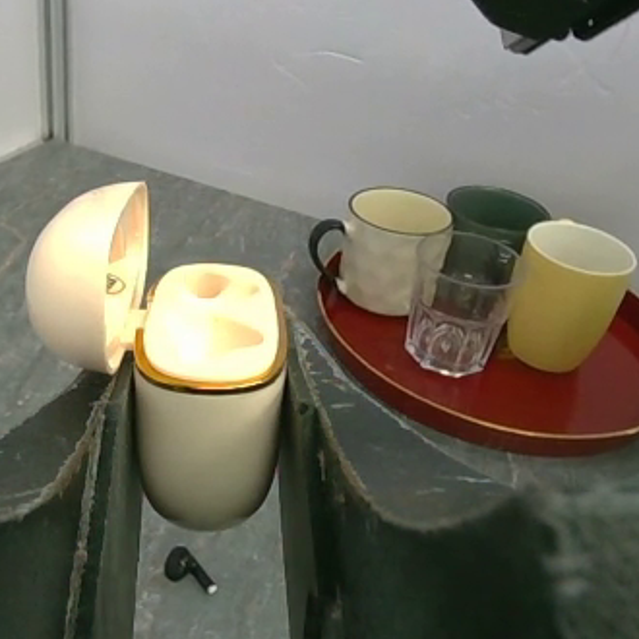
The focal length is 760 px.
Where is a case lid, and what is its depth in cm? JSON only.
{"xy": [90, 254], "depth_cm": 10.4}
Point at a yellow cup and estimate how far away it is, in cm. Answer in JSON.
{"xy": [576, 268], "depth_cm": 55.5}
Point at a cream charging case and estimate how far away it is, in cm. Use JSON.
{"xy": [206, 335], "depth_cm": 11.2}
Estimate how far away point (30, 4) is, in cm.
89.6
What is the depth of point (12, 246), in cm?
71.9
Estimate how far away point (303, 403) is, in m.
0.105
